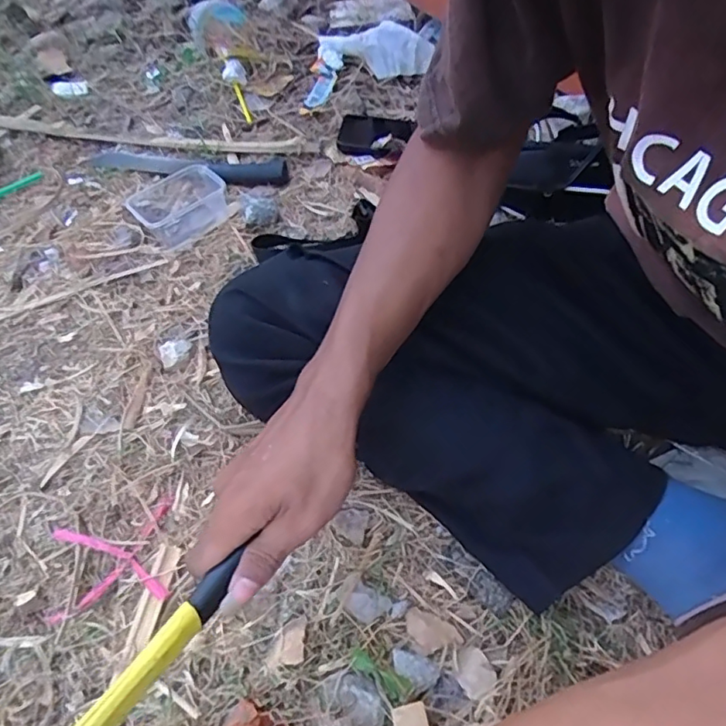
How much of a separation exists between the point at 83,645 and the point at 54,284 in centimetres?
40.3

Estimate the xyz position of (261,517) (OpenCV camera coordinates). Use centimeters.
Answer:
(-5.6, 8.5, 30.9)

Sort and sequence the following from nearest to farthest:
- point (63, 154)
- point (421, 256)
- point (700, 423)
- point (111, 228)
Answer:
point (421, 256)
point (700, 423)
point (111, 228)
point (63, 154)

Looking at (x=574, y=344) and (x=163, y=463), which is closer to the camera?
(x=574, y=344)

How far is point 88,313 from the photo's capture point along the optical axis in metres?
0.608

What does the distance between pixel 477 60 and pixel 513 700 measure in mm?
398

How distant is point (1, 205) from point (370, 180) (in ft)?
1.580

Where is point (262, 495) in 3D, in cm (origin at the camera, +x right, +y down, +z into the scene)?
(-5.5, 7.2, 30.5)

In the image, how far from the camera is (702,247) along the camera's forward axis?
0.840ft

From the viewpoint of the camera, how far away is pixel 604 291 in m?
0.428

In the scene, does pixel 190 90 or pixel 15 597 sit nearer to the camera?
pixel 15 597

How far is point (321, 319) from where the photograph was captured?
0.413 metres

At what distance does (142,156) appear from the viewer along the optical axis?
0.765 metres

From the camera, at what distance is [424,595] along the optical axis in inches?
16.32

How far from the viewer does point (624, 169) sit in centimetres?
29.0

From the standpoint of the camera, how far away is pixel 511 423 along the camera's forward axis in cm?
40.6

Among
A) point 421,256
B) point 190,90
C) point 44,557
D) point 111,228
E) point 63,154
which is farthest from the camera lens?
point 190,90

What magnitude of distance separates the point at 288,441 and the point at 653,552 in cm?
26.1

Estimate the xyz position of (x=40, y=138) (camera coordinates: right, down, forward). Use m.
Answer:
(-0.458, -0.318, 0.794)

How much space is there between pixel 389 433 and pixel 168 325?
0.300m

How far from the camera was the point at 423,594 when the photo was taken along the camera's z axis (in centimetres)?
41.5

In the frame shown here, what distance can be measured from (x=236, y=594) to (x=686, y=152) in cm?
32.0

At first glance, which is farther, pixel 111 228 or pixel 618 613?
pixel 111 228
